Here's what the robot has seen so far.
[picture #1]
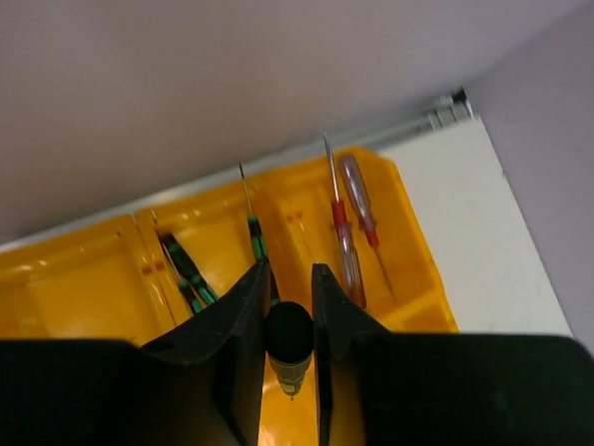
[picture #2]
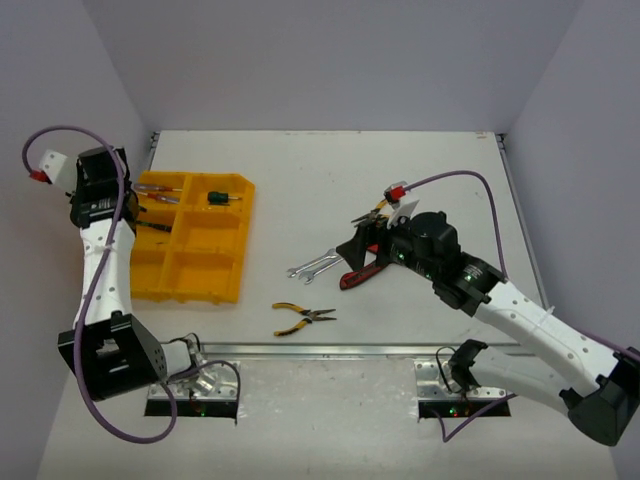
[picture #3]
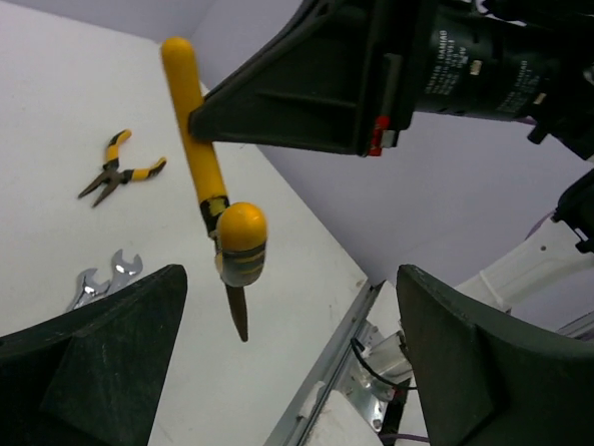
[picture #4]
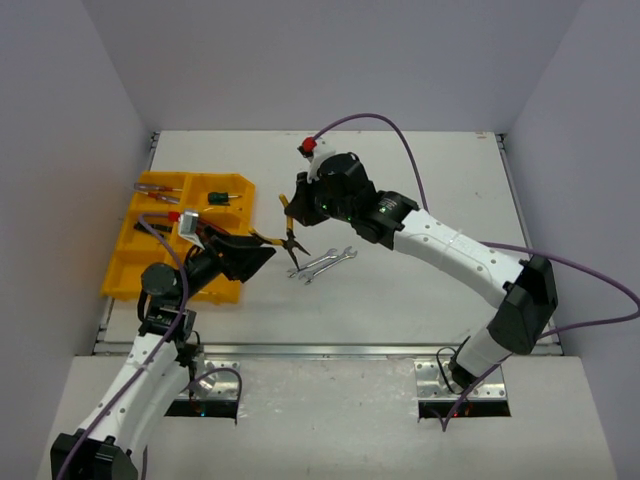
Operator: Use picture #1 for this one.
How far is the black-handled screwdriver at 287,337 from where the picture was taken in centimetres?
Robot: That's 10.9cm.
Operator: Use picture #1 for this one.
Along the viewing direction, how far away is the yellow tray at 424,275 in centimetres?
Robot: 37.6cm from the camera.
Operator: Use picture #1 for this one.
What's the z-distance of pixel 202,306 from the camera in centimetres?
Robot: Close to 36.0cm.
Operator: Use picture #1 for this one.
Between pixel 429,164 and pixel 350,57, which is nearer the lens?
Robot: Pixel 350,57 is in front.
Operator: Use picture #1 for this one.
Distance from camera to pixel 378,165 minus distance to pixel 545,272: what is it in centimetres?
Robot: -15.0cm.
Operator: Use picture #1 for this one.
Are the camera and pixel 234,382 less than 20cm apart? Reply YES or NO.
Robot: YES.
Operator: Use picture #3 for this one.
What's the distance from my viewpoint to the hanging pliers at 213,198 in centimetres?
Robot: About 18.6cm.
